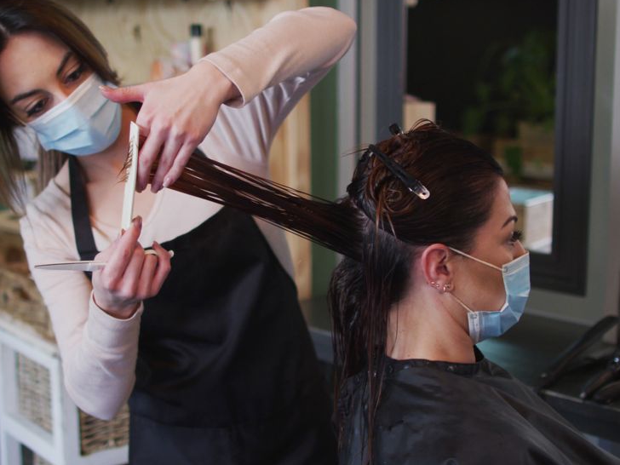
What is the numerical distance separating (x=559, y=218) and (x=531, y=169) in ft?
1.20

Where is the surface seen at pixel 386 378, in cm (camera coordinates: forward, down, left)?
(129, 22, -12)

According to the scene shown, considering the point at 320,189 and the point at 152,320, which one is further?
the point at 320,189

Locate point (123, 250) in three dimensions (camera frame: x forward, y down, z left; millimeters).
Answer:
(1077, 23, 239)

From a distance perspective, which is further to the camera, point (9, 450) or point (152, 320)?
point (9, 450)

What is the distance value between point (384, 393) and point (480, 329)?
0.18 metres

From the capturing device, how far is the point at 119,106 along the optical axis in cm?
148

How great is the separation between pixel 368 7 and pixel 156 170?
1.44 metres

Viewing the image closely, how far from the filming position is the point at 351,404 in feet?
4.43

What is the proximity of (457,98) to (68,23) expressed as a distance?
1489mm

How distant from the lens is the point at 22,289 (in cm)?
263

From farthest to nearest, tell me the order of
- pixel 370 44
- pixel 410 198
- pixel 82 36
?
1. pixel 370 44
2. pixel 82 36
3. pixel 410 198

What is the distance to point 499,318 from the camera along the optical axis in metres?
1.30

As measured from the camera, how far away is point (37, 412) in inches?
101

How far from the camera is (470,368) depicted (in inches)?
51.2

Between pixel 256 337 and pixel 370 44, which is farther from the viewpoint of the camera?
pixel 370 44

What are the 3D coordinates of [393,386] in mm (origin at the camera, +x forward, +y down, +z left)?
(1272, 234, -128)

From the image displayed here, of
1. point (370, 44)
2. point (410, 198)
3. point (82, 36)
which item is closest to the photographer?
point (410, 198)

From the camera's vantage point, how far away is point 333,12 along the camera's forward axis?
1.48 m

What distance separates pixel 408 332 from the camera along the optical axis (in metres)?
1.30

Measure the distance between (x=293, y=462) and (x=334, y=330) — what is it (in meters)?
0.32

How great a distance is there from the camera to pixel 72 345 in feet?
4.62

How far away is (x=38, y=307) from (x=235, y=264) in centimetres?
123
